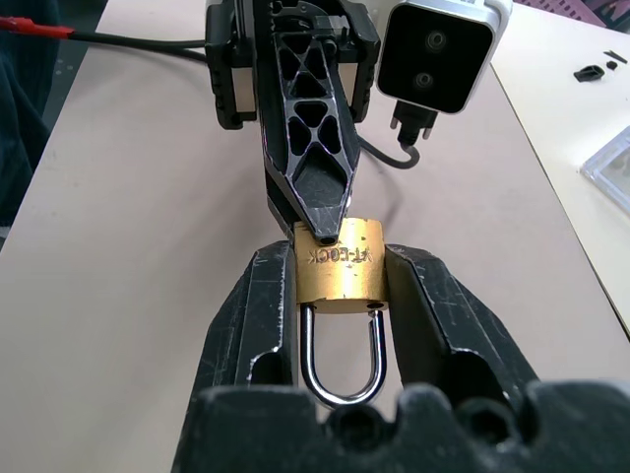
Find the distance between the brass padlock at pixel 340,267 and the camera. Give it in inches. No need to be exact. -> 4 inches
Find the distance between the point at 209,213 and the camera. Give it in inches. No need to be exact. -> 9 inches
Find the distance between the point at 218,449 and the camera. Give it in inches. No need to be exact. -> 2 inches
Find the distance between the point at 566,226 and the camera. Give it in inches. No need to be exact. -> 13 inches
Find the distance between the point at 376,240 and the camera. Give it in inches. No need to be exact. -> 4 inches
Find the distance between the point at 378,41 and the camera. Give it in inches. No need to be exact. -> 6 inches
